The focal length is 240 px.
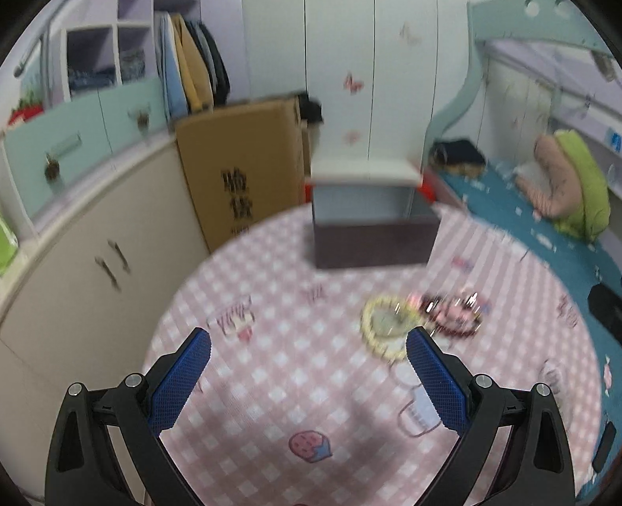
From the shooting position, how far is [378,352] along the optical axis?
0.672 ft

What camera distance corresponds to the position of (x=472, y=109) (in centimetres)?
117.2

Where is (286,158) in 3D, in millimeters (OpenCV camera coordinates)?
(-88, -339, 830)

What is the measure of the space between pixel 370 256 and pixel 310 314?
9.5cm

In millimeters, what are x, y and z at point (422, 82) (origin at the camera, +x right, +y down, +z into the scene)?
(696, -1074, 1138)

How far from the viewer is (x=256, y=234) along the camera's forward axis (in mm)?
352

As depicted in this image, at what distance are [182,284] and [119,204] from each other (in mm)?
456

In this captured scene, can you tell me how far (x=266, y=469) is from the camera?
0.128 m

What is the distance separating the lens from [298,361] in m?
0.203

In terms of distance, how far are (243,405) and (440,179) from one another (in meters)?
1.458

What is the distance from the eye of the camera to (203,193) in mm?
931

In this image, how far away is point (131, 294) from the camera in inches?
23.58

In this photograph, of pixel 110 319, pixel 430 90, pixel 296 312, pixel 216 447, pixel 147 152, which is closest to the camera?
pixel 216 447

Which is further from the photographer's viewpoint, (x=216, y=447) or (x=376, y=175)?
(x=376, y=175)

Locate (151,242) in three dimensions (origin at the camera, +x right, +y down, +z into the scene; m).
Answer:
(-0.546, -0.041, 0.713)

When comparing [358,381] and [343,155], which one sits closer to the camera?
[358,381]

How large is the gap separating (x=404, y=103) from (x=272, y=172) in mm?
1046

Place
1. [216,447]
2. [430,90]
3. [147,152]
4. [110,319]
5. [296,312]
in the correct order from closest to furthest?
[216,447]
[296,312]
[110,319]
[147,152]
[430,90]

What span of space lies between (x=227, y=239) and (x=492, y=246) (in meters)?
1.023

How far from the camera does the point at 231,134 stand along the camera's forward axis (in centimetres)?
76.0

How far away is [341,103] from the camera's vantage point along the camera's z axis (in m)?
1.299

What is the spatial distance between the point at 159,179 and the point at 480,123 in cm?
190.5
